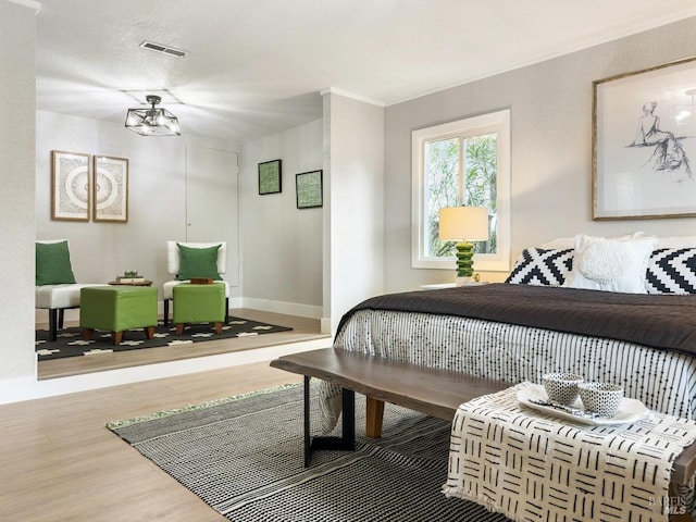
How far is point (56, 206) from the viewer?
5.51 m

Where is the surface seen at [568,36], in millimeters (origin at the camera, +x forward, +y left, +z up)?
(3592, -1570, 1601)

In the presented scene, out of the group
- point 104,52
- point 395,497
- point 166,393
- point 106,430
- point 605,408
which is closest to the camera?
point 605,408

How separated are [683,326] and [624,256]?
1475 millimetres

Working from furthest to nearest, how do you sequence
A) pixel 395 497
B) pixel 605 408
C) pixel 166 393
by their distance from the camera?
pixel 166 393 → pixel 395 497 → pixel 605 408

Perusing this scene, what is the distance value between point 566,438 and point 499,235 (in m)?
3.20

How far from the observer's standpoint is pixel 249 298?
700cm

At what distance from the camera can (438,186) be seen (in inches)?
189

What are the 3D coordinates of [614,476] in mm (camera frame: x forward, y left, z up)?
(1083, -574, -464)

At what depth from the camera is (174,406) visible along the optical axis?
288 cm

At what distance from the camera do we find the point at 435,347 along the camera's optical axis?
6.64 feet

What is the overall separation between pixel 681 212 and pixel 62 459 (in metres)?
3.70

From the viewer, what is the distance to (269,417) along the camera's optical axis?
2676 mm

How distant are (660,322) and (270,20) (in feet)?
9.58

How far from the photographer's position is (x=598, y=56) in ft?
11.9

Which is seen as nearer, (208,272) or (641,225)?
(641,225)

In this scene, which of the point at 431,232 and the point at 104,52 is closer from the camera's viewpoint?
the point at 104,52

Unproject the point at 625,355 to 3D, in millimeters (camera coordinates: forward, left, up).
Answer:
(1499, -827, -280)

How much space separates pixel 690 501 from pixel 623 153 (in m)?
2.80

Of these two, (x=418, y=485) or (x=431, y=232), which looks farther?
(x=431, y=232)

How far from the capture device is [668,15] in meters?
3.25

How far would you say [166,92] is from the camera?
483 cm

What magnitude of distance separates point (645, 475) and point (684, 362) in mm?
484
